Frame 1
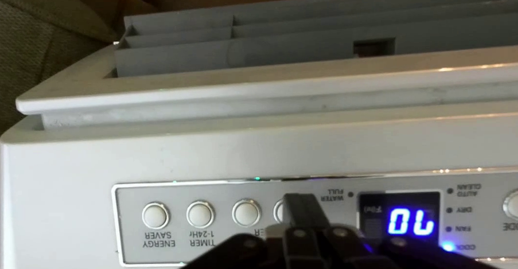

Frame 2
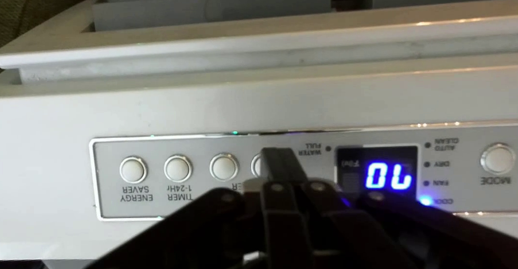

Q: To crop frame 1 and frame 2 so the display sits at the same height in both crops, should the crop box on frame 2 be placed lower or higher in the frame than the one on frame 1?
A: higher
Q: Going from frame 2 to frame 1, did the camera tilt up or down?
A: up
